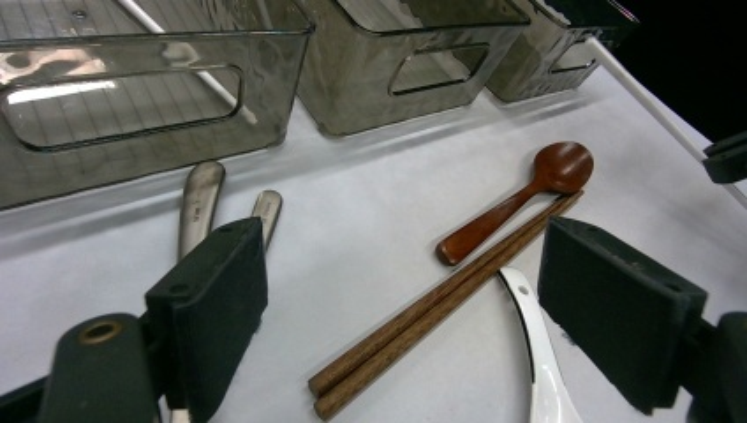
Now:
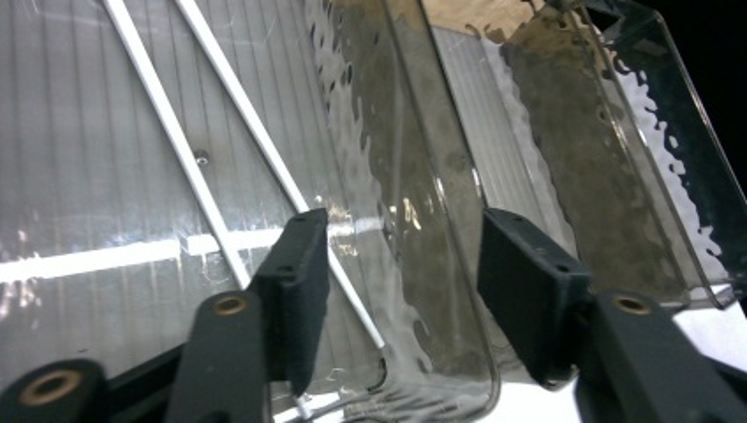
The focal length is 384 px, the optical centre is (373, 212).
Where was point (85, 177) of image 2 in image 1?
out of view
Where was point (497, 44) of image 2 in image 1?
out of view
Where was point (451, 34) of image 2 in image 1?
out of view
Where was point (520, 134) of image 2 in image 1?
out of view
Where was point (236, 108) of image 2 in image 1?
out of view
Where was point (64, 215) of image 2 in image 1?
out of view
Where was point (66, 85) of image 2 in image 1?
out of view
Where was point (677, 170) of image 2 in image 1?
out of view
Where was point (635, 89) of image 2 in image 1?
out of view
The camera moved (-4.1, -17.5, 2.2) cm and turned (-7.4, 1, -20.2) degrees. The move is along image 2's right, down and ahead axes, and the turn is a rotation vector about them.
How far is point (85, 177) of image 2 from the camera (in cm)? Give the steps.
Match in image 1: out of view, so can't triangulate
Depth ≈ 15.8 cm
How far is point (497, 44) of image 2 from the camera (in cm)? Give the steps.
Match in image 1: out of view, so can't triangulate
Depth ≈ 34.6 cm
